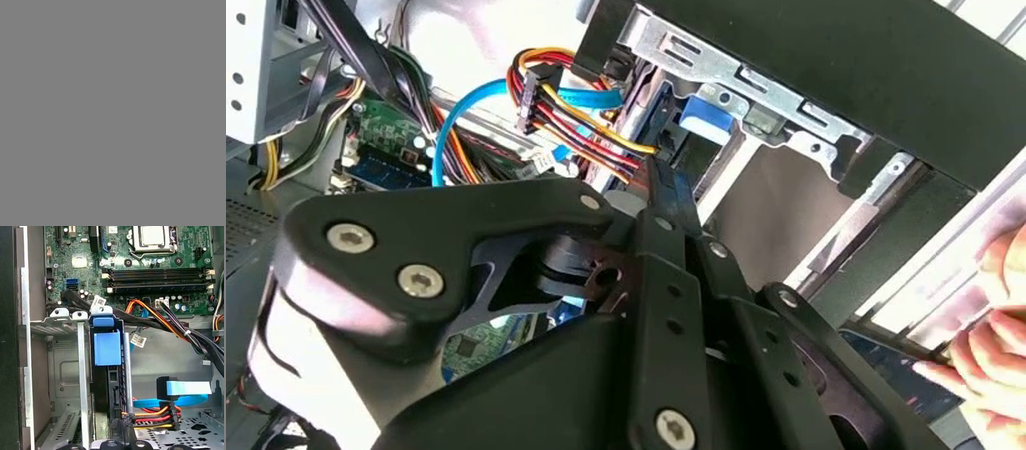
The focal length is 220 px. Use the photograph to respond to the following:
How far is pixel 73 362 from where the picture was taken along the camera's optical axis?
329mm

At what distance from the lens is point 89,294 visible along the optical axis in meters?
0.321

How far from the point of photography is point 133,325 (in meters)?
0.270

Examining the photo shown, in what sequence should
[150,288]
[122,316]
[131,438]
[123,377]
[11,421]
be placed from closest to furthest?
[131,438] < [11,421] < [123,377] < [122,316] < [150,288]

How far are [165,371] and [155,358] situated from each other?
25 mm

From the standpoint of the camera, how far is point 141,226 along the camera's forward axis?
0.328m

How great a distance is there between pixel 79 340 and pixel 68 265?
0.592 feet

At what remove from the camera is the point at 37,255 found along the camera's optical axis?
28.8 cm

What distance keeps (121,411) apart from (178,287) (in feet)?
0.646

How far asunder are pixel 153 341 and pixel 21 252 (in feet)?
0.745

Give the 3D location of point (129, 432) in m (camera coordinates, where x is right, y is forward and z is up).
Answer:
(0.011, 0.141, -0.060)

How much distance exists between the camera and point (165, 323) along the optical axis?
27.1cm

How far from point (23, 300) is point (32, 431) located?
0.098 meters

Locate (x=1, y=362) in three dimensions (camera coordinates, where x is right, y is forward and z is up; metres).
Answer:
(-0.079, 0.158, -0.017)

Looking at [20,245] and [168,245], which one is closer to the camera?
[20,245]

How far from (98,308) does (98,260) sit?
6.76 inches

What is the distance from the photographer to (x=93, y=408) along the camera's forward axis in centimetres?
18.0

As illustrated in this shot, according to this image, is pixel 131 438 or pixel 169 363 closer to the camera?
pixel 131 438

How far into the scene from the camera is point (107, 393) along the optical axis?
0.601 feet

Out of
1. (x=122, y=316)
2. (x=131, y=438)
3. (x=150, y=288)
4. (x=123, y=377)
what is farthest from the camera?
(x=150, y=288)

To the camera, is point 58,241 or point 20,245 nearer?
point 20,245

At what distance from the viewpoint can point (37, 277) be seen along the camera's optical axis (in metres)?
0.281

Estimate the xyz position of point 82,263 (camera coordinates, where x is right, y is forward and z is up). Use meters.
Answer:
(-0.042, 0.324, 0.108)
